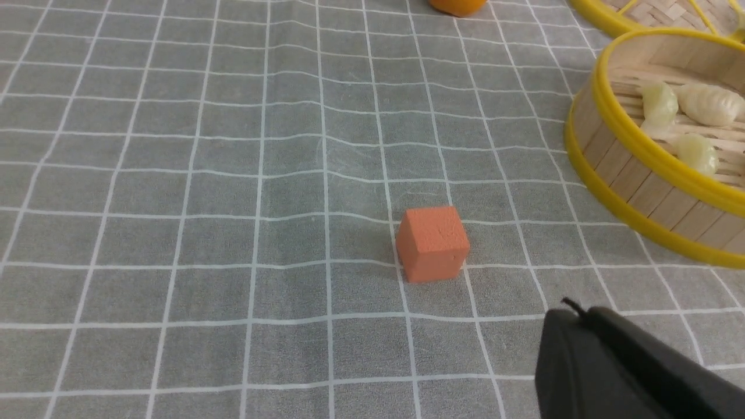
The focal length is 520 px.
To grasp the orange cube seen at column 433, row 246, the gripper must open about 0.048 metres.
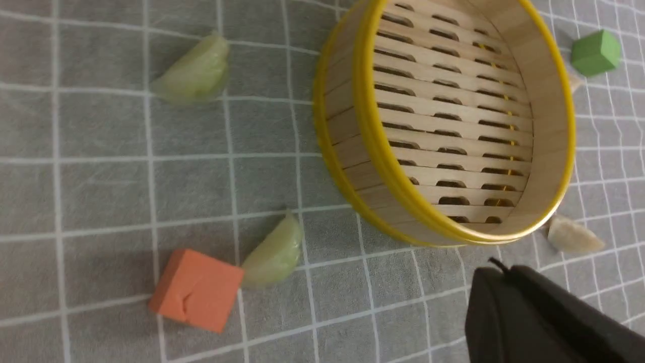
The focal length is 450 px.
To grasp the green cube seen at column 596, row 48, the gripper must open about 0.058 metres.
